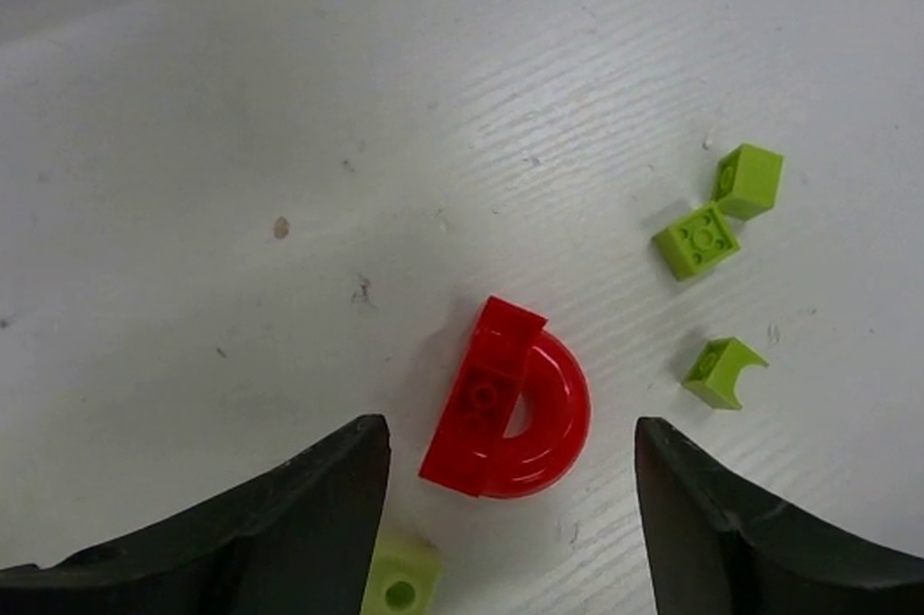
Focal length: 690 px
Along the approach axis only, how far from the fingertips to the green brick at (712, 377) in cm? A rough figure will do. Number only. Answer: 3
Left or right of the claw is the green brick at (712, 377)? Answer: right
